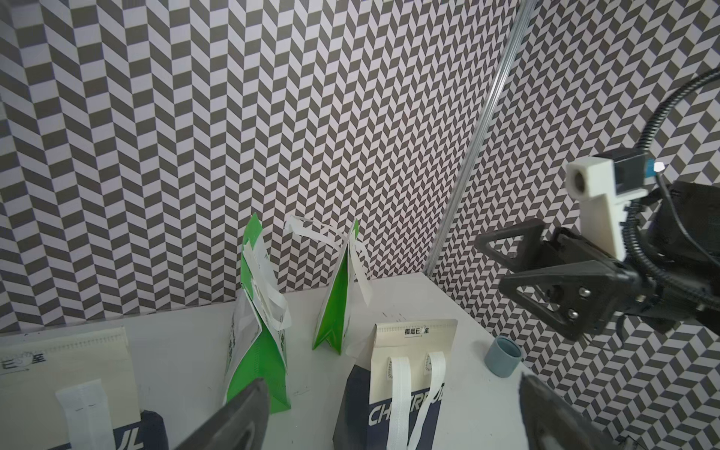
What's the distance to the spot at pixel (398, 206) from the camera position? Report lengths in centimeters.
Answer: 80.6 cm.
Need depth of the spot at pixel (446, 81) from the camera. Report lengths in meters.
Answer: 0.682 m.
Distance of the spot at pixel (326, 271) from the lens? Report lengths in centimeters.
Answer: 76.4 cm.
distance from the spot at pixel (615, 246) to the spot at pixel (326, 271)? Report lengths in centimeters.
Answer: 66.3 cm.
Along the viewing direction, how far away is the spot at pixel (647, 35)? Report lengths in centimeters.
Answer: 53.4 cm.
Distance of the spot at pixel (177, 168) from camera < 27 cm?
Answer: No.
